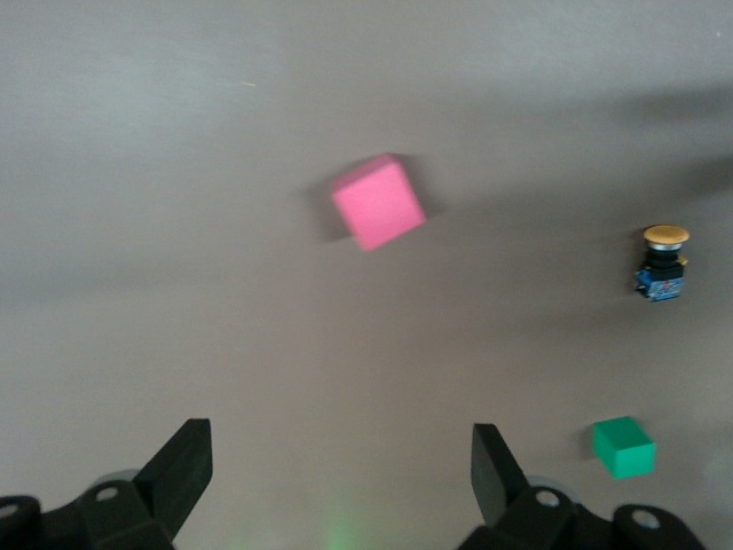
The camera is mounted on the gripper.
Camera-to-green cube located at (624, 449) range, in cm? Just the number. 53.6
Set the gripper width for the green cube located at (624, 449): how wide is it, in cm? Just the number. 7.0
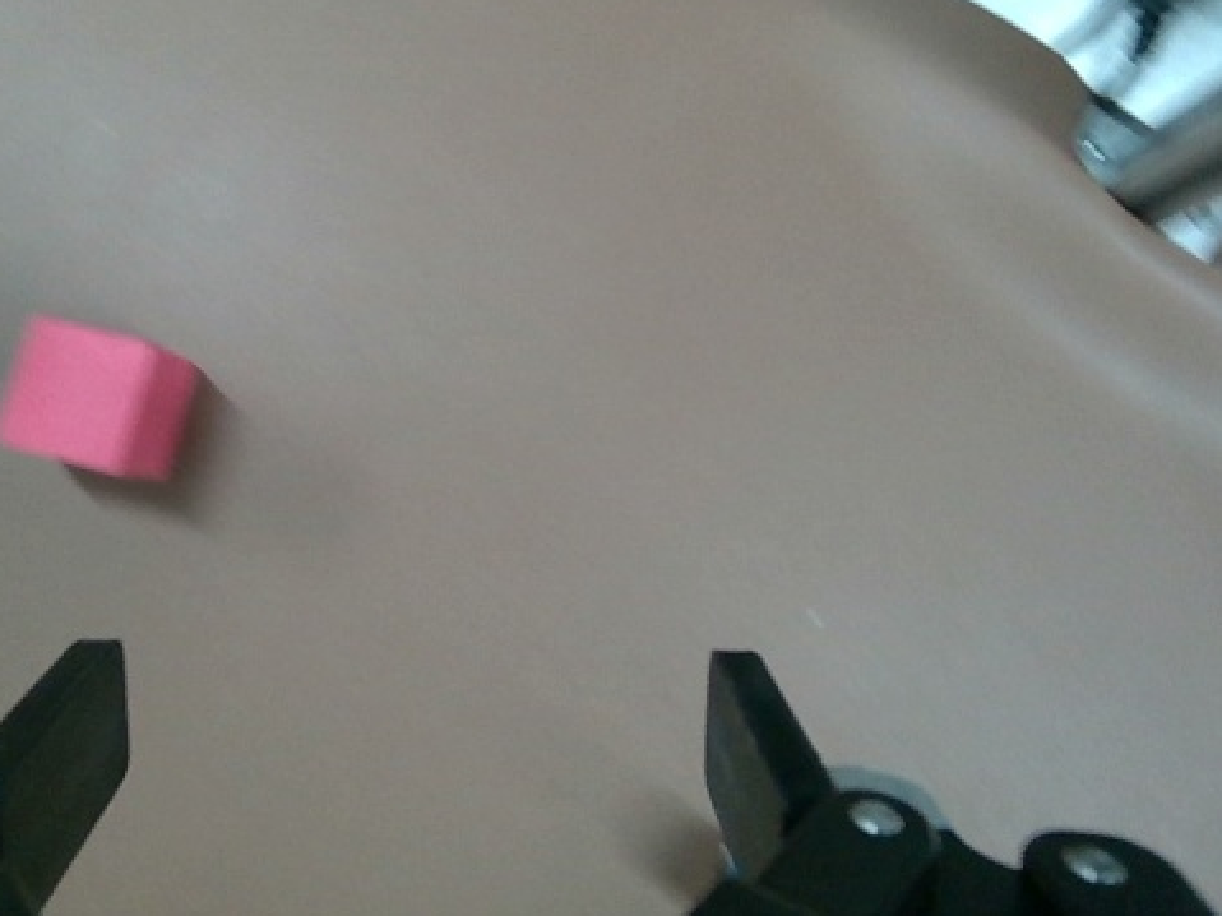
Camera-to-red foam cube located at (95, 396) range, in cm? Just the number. 43.0
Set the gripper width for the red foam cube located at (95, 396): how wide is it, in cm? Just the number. 7.9
